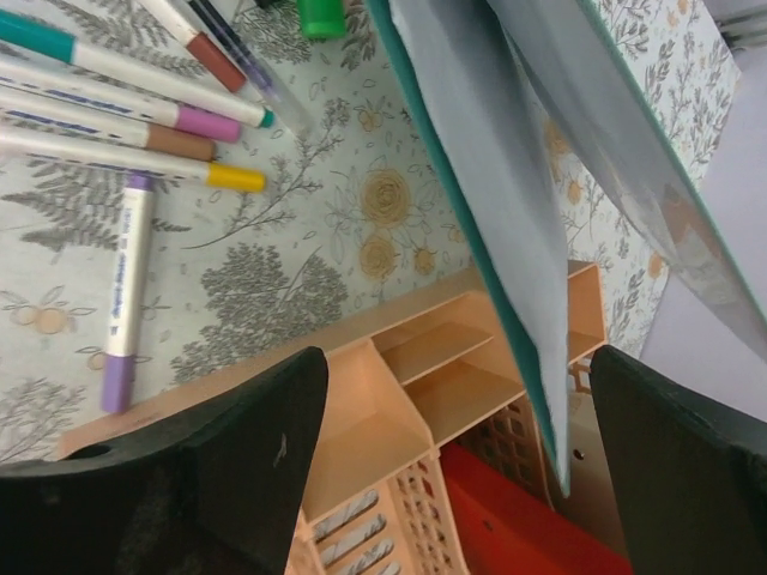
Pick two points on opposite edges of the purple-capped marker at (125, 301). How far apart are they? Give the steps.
True size ≈ 12.3 cm
Edge pixels: (114, 413), (139, 176)
Size in pixels = √((139 − 114)² + (413 − 176)²) = 238 px
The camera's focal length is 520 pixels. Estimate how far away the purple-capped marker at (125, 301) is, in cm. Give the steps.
Depth = focal length × true size / size in pixels = 520 × 12.3 / 238 = 26.9 cm
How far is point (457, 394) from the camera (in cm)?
34.8
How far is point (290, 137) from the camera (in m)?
0.31
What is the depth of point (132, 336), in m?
0.27
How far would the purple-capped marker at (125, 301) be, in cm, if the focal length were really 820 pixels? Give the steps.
Depth = focal length × true size / size in pixels = 820 × 12.3 / 238 = 42.4 cm
